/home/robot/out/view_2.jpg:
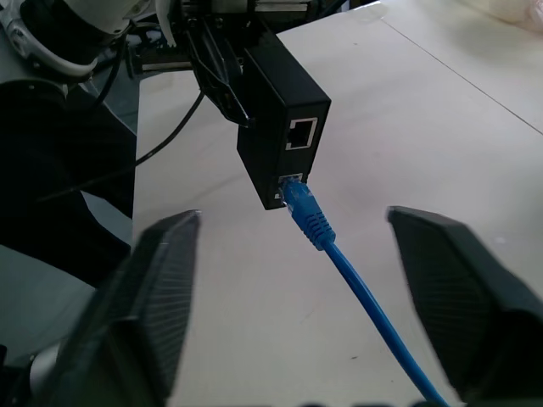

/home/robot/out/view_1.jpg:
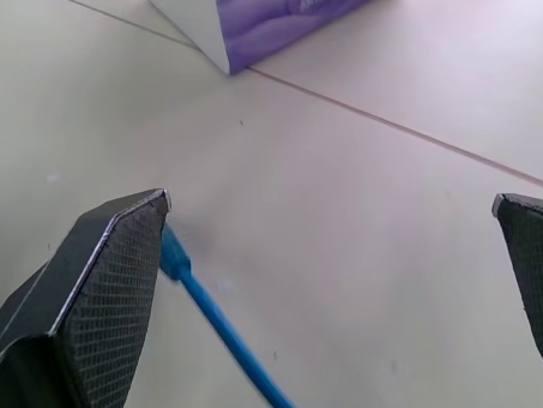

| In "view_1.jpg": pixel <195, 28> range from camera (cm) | 24 |
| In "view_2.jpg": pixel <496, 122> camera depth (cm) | 33 |
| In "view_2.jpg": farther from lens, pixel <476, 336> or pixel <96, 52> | pixel <96, 52> |
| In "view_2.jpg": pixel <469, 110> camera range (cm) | 35 |
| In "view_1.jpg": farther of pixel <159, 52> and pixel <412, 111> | pixel <159, 52> |
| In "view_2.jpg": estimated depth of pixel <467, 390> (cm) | 7 |
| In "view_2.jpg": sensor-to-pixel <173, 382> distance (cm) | 7 |
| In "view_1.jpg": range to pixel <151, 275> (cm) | 9 |
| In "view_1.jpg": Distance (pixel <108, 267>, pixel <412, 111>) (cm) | 18 |
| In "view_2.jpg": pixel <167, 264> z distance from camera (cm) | 7 |
